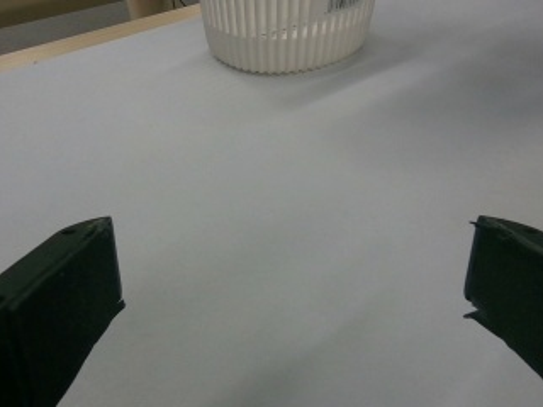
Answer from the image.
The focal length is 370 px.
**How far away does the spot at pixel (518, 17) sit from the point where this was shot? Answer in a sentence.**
The depth is 15.5 inches.

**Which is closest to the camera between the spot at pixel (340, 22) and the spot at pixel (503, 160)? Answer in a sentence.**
The spot at pixel (503, 160) sits closer.

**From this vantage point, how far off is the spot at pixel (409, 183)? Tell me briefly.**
Maybe 8.6 inches.

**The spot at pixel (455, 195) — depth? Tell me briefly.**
Depth: 8.4 inches.

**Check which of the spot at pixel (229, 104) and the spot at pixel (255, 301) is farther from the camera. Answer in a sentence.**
The spot at pixel (229, 104) is more distant.

